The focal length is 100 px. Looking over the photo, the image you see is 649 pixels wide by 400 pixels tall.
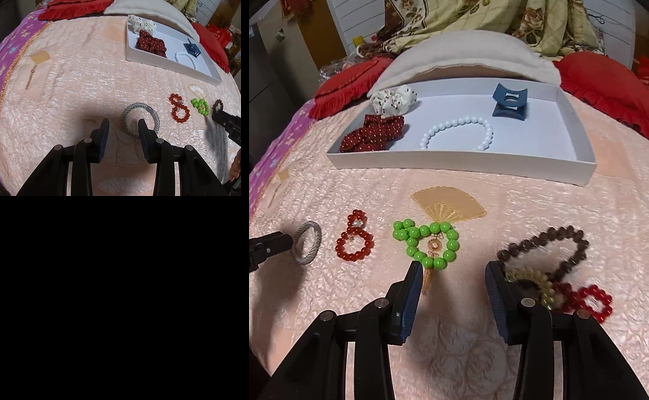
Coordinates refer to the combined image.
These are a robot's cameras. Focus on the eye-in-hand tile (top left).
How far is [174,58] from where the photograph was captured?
0.23 metres

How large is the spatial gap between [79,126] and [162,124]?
0.12 meters

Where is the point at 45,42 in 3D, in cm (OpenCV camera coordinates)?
(-20.6, -15.0, 19.0)

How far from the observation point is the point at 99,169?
0.11 m

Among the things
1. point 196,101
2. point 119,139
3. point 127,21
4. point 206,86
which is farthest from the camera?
point 127,21

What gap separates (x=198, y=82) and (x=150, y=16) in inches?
11.38

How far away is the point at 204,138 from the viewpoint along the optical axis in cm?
14.9

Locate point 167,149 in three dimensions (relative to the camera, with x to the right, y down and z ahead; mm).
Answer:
(36, 40, 65)

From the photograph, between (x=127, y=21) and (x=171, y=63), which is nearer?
(x=171, y=63)

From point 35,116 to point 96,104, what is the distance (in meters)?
0.10

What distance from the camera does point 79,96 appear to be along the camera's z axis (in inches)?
5.77

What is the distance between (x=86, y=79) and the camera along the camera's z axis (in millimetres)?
161

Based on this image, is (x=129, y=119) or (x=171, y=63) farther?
(x=171, y=63)

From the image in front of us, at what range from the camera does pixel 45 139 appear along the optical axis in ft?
0.35

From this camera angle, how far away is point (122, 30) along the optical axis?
0.24 metres

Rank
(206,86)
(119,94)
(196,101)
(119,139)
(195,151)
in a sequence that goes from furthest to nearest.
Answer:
(206,86), (196,101), (119,94), (119,139), (195,151)

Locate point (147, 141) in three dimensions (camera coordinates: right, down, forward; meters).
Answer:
(0.023, 0.037, 0.080)

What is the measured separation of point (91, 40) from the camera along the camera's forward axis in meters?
0.21

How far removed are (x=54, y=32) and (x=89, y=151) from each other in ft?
1.09

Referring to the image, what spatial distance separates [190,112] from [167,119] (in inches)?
2.56

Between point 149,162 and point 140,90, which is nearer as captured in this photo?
point 149,162

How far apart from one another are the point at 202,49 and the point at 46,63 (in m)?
0.54

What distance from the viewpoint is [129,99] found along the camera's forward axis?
159 mm
